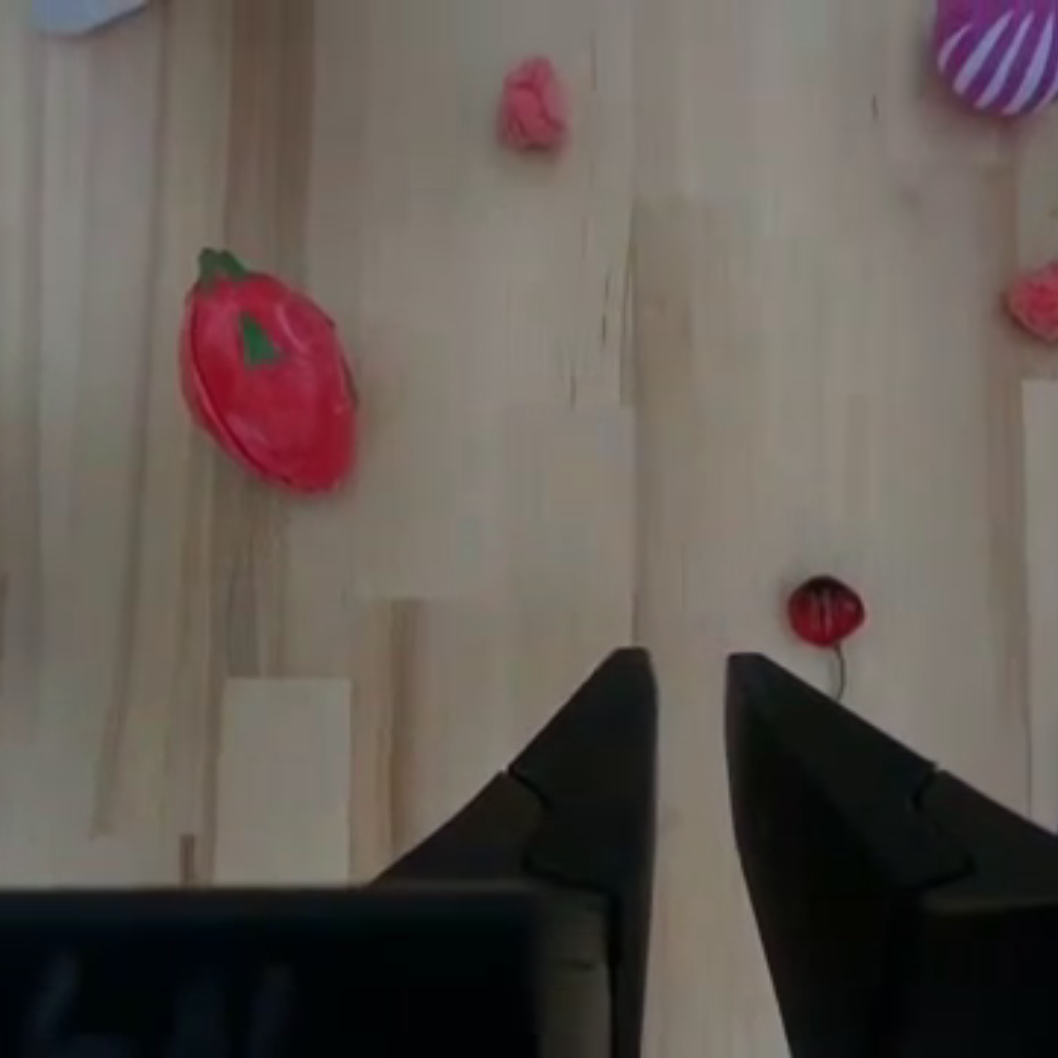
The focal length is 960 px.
(1) For a viewer looking at a mirror reflection of this photo, which item sits on the right-hand side, the cherry at (827, 612) or the large red fruit at (268, 374)?
Solution: the large red fruit
(2) In Hebrew reading order, which of the cherry at (827, 612) or the large red fruit at (268, 374) would be read first?
Solution: the cherry
